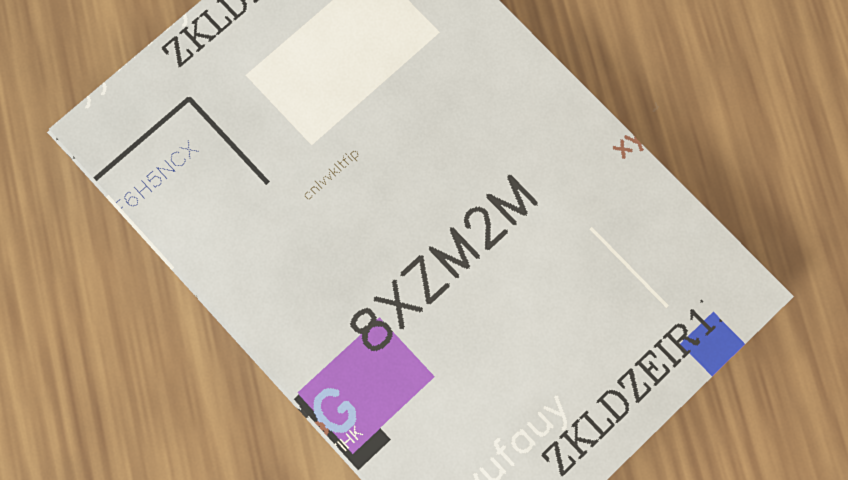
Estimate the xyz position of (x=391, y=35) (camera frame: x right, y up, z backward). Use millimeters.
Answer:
(-9, 60, -344)

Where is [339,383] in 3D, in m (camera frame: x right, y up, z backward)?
(-0.023, -0.039, -0.324)

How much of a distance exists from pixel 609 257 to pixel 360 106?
8.3 centimetres

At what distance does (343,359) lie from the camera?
1.068 feet

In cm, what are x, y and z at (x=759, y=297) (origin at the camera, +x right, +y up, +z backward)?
(9.4, -1.6, -33.0)

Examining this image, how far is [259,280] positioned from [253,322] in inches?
0.47

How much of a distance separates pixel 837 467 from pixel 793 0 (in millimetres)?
142

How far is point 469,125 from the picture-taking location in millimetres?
339

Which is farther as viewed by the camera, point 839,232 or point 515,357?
point 839,232

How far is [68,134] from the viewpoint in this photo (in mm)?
337

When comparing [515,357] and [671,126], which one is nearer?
[515,357]

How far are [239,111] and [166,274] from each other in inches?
2.06

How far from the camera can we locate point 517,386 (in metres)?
0.325

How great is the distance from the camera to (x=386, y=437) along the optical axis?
12.67 inches

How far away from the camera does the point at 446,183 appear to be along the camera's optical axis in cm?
33.6

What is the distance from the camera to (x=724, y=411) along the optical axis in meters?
0.339

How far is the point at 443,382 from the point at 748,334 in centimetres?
8.6

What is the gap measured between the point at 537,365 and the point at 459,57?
0.092 metres

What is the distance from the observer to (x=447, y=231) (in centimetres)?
33.3

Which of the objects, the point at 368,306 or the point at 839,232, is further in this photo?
the point at 839,232

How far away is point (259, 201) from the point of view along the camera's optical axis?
1.095 feet
